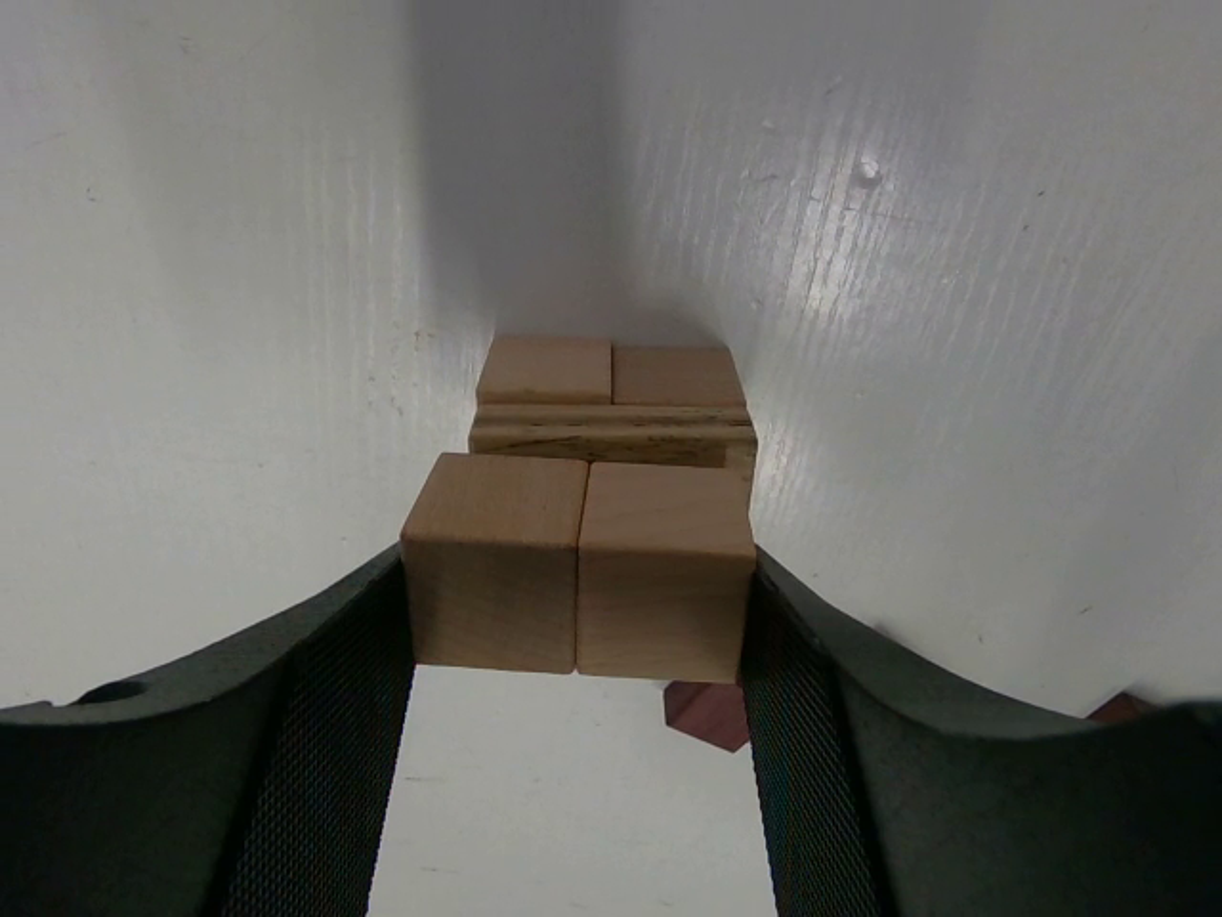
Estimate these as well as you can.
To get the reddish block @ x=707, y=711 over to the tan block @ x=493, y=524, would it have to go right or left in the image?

left

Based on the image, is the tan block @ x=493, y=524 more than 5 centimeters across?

no

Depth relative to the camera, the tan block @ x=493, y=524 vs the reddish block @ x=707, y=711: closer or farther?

closer

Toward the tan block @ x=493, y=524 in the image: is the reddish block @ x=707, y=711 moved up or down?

up

